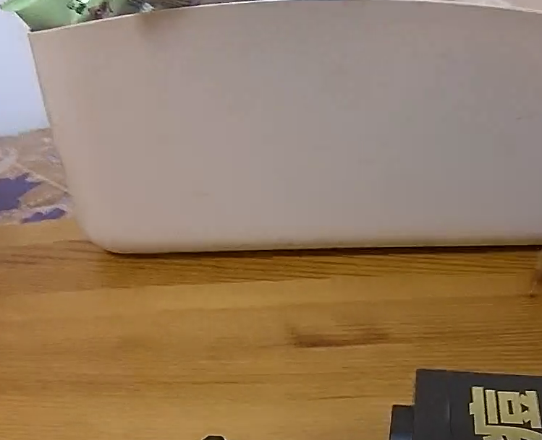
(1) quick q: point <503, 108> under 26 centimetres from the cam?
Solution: Yep.
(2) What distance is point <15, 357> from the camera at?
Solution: Approx. 22.4 centimetres.
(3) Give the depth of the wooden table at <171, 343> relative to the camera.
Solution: Approx. 21.8 centimetres.
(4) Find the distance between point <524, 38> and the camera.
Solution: Approx. 17.2 centimetres.
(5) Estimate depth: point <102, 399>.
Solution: Approx. 19.5 centimetres.
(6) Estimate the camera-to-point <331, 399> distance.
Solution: Approx. 18.2 centimetres.
